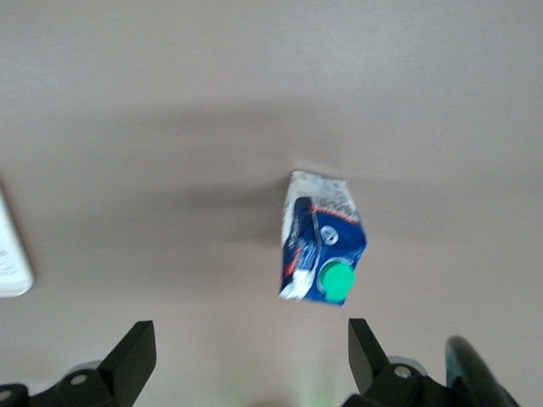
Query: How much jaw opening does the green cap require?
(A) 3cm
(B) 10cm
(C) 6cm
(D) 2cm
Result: (A)
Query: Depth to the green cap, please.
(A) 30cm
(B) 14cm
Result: (A)
